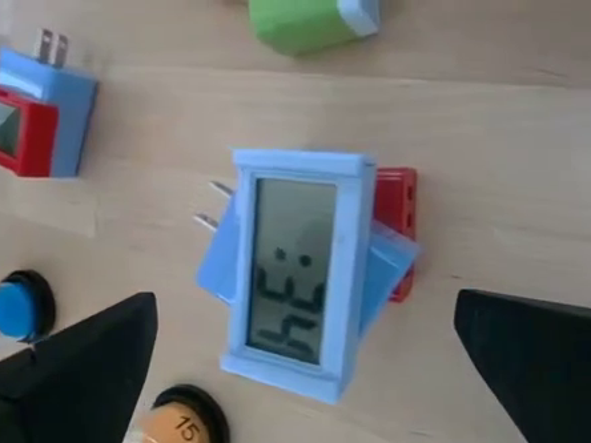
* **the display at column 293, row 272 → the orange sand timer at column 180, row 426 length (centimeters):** 12
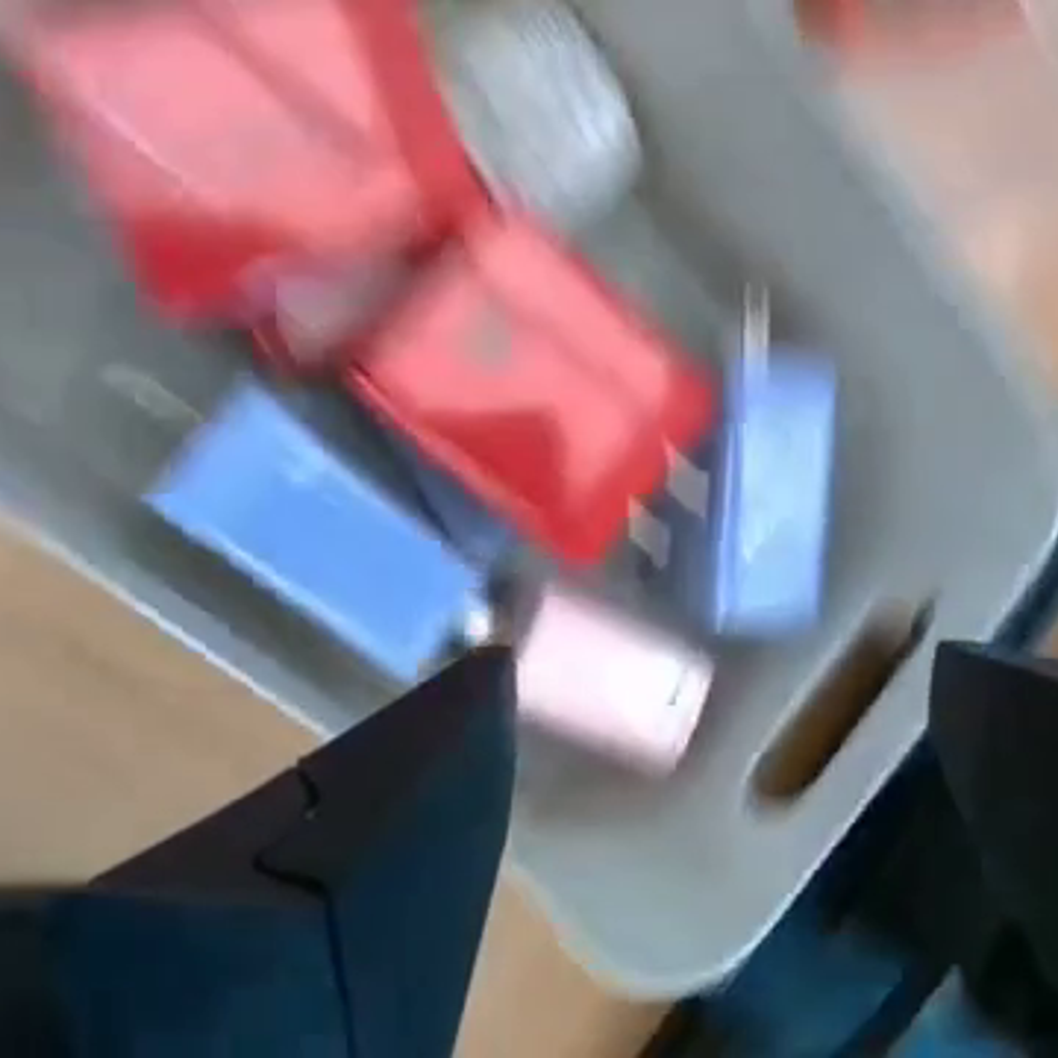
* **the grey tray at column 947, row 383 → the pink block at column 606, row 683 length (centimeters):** 10
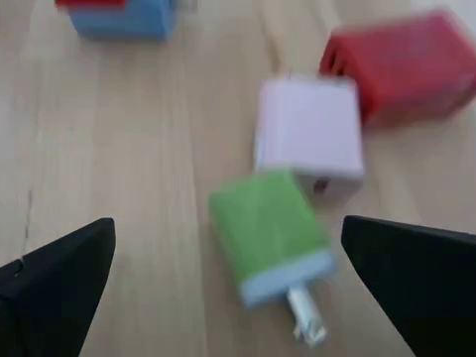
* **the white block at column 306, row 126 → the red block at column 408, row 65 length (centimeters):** 6
